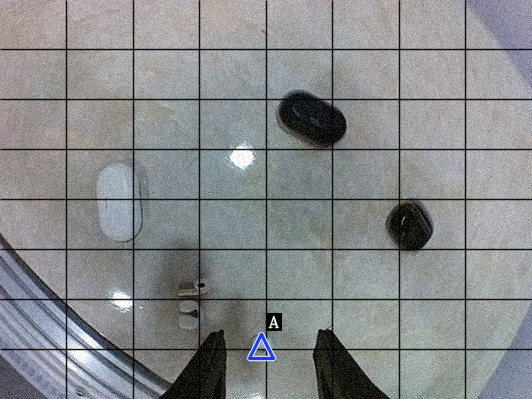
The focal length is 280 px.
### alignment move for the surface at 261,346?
left 1 centimetre, then down 15 centimetres

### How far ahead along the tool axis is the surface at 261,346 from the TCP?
10 centimetres

